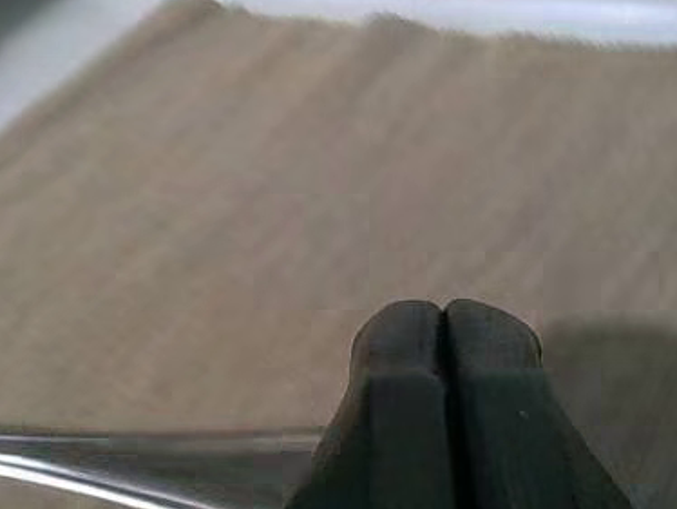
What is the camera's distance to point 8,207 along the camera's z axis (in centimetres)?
20.3

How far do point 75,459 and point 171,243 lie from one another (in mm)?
55

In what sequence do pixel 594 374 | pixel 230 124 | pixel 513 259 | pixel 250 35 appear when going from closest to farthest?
pixel 594 374 → pixel 513 259 → pixel 230 124 → pixel 250 35

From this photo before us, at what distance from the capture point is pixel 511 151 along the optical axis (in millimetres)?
156

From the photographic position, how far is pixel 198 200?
17.8 centimetres

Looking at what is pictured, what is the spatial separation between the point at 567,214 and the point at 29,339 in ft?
0.38

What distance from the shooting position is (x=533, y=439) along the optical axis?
0.217 feet

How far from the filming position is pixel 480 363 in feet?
0.27

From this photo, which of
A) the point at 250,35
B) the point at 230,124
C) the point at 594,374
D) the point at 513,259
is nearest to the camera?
the point at 594,374

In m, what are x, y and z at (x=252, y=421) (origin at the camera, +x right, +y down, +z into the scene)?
(-0.015, 0.029, 0.124)

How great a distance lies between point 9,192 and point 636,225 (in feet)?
0.55

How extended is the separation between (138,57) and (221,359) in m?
0.15

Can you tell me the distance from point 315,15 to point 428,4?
0.04 m

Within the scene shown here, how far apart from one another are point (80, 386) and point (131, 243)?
0.04 metres

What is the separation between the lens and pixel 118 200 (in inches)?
7.42

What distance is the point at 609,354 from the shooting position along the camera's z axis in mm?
114

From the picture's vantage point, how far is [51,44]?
0.28 metres

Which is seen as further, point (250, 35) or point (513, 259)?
point (250, 35)

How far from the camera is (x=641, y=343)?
113 mm

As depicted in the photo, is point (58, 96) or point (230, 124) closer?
point (230, 124)

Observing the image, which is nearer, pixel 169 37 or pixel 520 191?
pixel 520 191

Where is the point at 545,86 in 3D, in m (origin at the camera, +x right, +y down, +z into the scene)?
(0.048, -0.039, 0.169)

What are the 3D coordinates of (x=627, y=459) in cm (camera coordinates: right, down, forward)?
(4.1, 2.9, 10.1)
